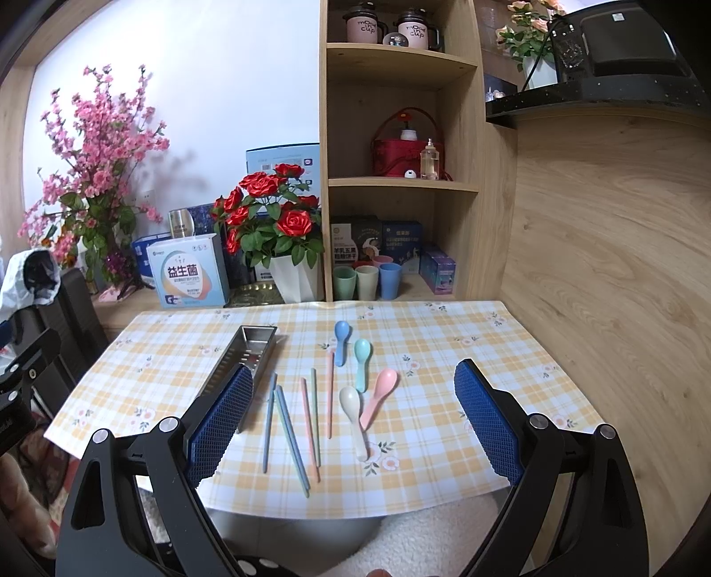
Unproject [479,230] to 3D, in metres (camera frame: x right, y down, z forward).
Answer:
(0.366, -0.186, 0.707)

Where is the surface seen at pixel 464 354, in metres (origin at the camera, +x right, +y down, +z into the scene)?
(0.259, 0.134, 0.578)

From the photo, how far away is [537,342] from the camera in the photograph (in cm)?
60.2

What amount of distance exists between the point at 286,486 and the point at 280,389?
0.667ft

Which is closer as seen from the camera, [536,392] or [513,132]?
[536,392]

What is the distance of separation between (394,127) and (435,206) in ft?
1.125

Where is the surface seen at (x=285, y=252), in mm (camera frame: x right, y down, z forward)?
(-165, -109, 684)

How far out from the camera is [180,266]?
0.781m

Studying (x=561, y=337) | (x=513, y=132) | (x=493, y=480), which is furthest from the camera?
(x=513, y=132)

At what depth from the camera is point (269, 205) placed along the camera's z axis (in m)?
0.595

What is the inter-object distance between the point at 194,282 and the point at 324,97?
2.252 feet

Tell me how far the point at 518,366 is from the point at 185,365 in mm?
763

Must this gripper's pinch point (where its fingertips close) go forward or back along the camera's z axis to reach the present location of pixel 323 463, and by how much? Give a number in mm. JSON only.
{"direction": "forward", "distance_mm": 223}

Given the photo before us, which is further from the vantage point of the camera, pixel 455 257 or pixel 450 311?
pixel 455 257

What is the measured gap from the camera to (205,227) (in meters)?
0.844

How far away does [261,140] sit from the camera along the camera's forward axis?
880 millimetres

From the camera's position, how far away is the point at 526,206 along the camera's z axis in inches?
24.23

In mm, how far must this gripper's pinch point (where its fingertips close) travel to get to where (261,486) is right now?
323

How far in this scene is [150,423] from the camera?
377 mm

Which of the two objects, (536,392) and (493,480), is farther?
(536,392)

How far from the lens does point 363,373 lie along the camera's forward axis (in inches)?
20.13

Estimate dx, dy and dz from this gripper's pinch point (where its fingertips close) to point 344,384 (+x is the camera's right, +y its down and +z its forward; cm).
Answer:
(-1.3, 13.5, 38.0)

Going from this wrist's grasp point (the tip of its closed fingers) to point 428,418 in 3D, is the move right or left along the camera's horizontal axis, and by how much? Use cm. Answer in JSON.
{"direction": "right", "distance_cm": 13.2}

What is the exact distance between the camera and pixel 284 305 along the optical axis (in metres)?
0.786

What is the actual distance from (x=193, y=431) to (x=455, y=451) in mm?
413

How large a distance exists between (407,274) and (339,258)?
0.944ft

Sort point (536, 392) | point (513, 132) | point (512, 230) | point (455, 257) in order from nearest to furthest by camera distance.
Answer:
point (536, 392)
point (513, 132)
point (512, 230)
point (455, 257)
